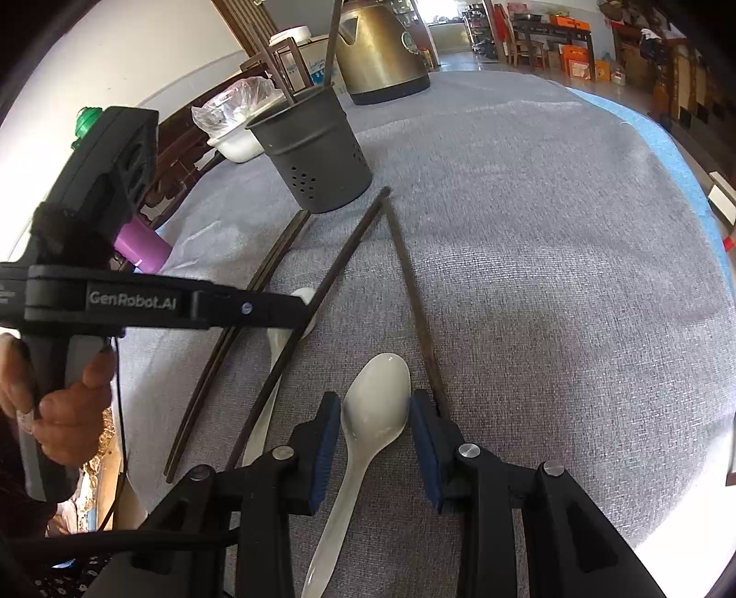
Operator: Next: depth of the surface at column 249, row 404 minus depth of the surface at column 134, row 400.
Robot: Roughly -5 centimeters.
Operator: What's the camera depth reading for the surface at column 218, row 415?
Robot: Roughly 16 centimeters.
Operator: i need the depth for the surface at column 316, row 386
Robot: Roughly 15 centimeters.
